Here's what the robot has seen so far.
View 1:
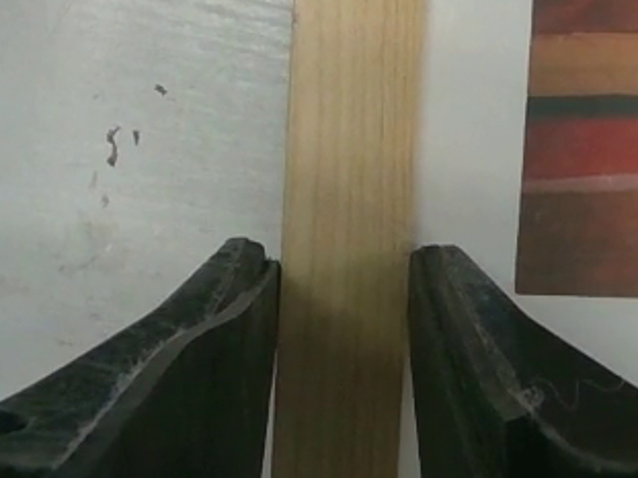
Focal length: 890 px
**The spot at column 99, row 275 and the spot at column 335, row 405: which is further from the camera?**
spot at column 99, row 275

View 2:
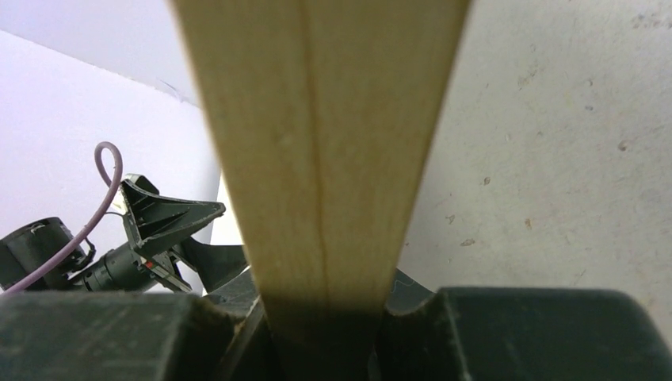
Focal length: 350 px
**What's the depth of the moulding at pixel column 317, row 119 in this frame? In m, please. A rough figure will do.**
0.04

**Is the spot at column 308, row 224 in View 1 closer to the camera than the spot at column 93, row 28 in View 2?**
Yes

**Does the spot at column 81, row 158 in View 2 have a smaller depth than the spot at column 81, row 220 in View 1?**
No

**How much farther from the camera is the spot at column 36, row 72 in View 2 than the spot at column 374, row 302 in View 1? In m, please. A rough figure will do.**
0.56

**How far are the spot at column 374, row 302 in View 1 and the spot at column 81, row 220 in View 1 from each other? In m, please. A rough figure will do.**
0.08

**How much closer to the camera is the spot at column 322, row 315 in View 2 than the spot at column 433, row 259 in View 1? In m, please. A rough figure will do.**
0.06

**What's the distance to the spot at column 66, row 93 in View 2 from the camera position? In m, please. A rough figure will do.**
0.72

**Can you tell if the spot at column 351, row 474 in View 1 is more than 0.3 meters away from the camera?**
No

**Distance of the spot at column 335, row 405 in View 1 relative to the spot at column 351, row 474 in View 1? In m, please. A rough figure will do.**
0.01

